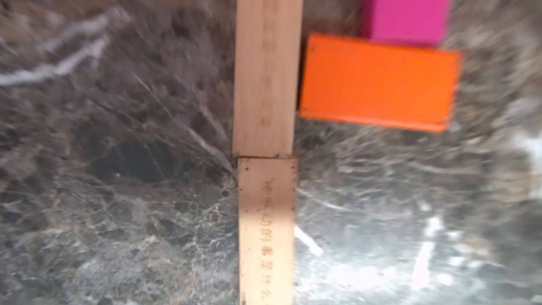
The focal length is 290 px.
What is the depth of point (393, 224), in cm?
14.4
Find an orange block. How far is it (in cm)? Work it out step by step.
Position in the image: (375, 84)
Opposite edges: (304, 75), (454, 92)
Size in pixels = sqrt((454 - 304)^2 + (92 - 75)^2) = 151 px
True size: about 6.0 cm
Depth = focal length * true size / size in pixels = 290 * 6.0 / 151 = 11.5 cm
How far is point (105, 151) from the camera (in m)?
0.13
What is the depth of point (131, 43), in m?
0.12
